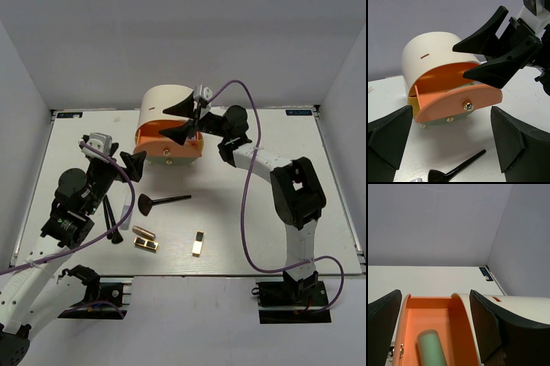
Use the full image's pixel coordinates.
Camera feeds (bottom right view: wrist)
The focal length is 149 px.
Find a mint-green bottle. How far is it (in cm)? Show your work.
Pixel: (431, 349)
Endpoints: (419, 351), (441, 346)
Size in pixels = √((441 - 419)² + (351 - 346)²) = 23 px
Actual size ≈ 3.2 cm
Distance from the camera = focal length · actual size / size in pixels = 149 · 3.2 / 23 = 20.7 cm
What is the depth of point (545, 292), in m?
0.438
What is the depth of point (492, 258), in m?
0.738
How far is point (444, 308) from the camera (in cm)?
27.2
